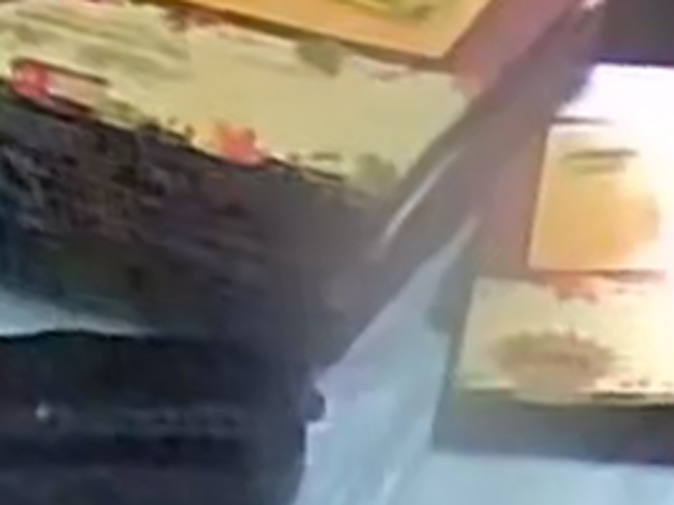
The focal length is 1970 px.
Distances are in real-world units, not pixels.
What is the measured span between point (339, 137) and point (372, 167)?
15 mm

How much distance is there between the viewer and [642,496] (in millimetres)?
440

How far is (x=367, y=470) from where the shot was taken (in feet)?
1.461

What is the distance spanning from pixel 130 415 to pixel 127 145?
71 mm

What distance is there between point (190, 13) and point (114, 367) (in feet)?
0.353

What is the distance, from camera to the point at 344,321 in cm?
48.9

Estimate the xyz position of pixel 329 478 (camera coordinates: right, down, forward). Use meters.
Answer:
(-0.002, 0.051, 0.442)

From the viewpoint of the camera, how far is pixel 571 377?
0.456 meters

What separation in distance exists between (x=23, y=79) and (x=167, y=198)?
0.048 m

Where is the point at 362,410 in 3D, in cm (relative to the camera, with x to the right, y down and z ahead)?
(0.6, 3.7, 46.5)

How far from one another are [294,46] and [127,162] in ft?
0.174

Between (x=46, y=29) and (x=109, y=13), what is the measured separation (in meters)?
0.017

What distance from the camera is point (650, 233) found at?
0.502 m

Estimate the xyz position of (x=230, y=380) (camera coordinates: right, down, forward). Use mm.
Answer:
(-24, 29, 452)

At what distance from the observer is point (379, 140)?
471 mm

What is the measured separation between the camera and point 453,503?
44.0 centimetres

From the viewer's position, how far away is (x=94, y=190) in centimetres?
49.6

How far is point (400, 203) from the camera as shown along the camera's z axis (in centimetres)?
46.7
